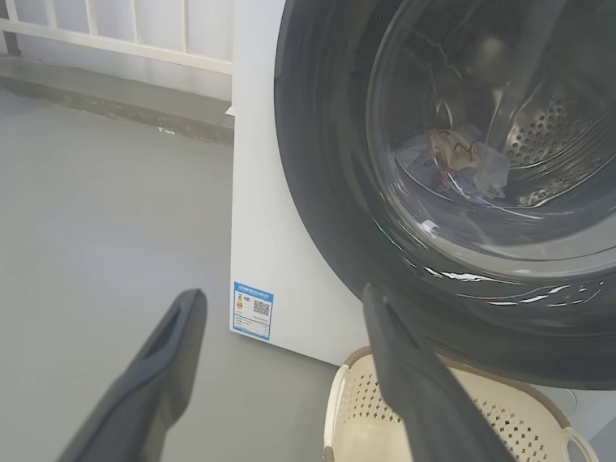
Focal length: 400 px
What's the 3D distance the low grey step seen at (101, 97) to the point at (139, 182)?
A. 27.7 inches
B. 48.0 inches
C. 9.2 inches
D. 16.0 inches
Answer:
D
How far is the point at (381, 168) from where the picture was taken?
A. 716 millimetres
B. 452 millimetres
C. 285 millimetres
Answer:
B
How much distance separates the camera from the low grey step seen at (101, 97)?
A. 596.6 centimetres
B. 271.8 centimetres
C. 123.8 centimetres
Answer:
C
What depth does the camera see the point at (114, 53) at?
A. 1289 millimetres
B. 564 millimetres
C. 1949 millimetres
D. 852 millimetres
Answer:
A
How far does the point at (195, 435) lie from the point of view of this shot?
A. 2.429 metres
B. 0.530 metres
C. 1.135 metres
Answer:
B
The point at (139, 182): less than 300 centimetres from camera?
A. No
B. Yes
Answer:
B
